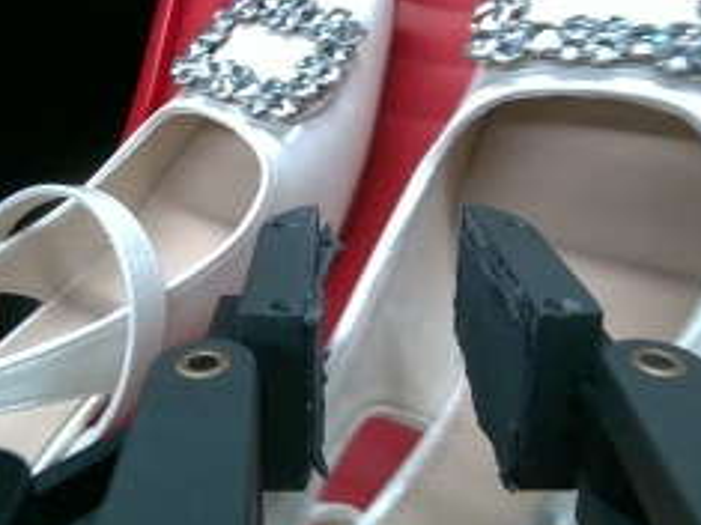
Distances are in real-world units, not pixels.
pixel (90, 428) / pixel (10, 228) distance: 6.4 cm
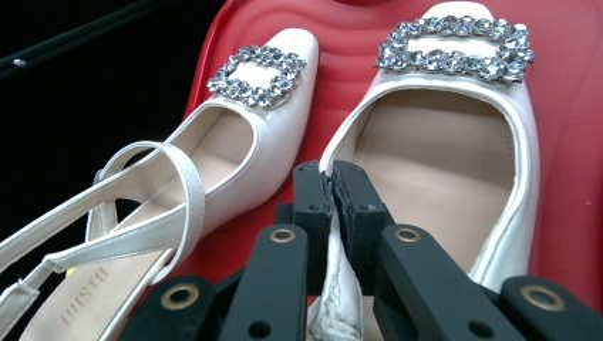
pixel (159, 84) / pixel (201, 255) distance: 107.3 cm
